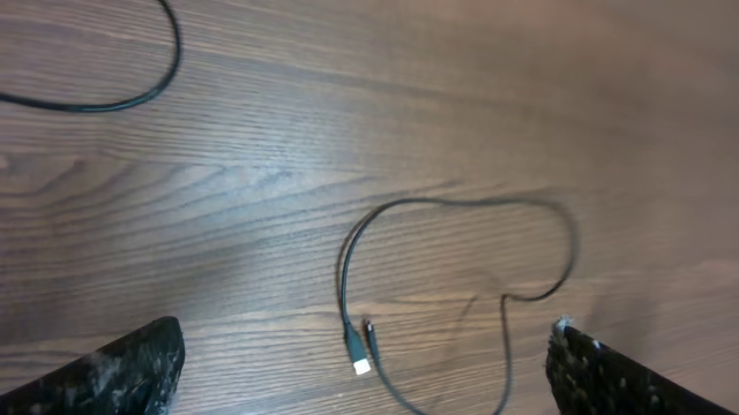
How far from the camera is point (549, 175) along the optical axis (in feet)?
1.539

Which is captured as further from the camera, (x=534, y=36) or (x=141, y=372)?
(x=534, y=36)

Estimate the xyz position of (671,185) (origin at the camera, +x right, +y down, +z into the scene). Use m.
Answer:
(0.486, -0.037, 0.600)

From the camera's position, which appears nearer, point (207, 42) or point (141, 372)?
point (141, 372)

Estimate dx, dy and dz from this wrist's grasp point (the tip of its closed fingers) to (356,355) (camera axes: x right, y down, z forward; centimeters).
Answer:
(-1.3, 10.3, 25.2)

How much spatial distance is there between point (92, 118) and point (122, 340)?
251 millimetres

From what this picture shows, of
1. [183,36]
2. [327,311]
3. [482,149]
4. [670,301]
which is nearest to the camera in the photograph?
[183,36]

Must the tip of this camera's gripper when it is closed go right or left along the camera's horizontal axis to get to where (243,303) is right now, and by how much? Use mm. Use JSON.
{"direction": "left", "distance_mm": 103}

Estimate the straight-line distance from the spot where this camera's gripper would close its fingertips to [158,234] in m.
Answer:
0.242

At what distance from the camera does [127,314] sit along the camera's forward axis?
270 millimetres

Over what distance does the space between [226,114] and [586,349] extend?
29.3 centimetres

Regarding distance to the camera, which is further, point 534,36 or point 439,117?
point 534,36

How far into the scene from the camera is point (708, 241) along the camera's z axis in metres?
0.654

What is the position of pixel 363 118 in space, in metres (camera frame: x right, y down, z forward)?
(-0.007, -0.085, 0.354)

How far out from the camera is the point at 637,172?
1.828ft

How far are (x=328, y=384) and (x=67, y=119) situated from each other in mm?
291

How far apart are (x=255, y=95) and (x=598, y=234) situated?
477 millimetres

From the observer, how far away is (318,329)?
0.334 m

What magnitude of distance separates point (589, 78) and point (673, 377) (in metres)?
0.501

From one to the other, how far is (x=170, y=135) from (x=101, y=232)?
3.32 inches

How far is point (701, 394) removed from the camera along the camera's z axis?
0.642m

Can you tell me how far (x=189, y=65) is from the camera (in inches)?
11.33

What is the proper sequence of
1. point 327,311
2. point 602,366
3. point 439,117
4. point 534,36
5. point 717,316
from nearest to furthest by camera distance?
point 602,366 < point 327,311 < point 439,117 < point 534,36 < point 717,316

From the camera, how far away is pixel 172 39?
0.282m

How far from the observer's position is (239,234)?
30.4 centimetres

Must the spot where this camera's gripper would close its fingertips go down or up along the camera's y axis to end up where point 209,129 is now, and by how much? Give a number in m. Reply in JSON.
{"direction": "up", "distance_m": 0.096}

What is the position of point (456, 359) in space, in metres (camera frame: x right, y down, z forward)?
(0.093, 0.163, 0.404)
